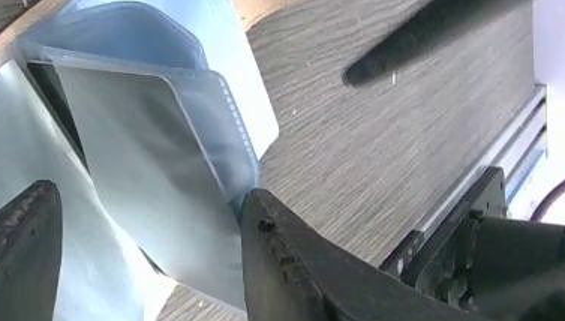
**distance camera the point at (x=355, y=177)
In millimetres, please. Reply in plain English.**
I'd estimate 339 mm.

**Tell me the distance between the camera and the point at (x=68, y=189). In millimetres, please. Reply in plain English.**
162 mm or so.

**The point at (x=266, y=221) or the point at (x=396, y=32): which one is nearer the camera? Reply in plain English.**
The point at (x=266, y=221) is closer to the camera.

